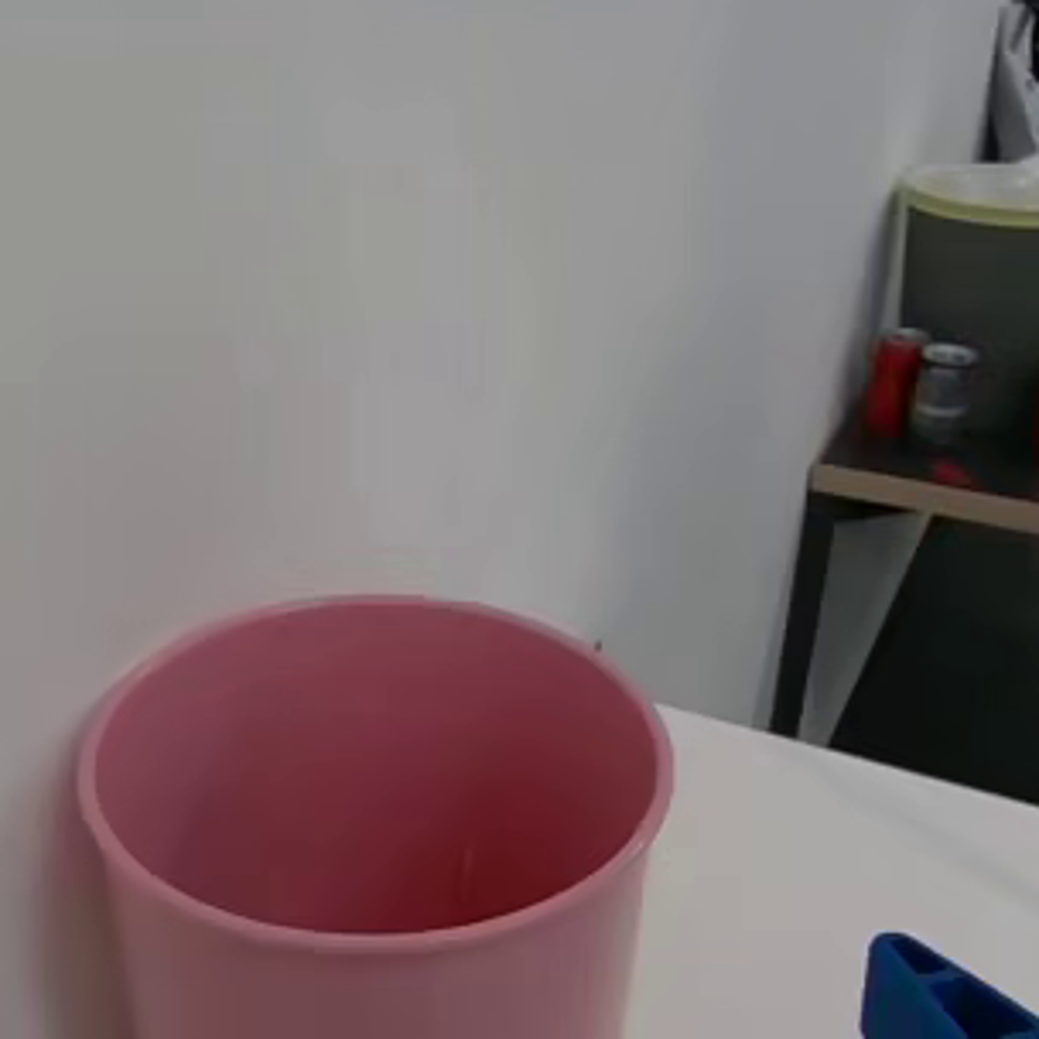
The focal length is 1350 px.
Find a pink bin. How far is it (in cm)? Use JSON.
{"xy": [394, 893], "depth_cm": 51.7}
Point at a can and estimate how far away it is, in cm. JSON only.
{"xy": [897, 363], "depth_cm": 137.8}
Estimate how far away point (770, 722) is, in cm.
153.5
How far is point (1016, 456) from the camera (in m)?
1.37
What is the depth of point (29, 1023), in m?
0.41
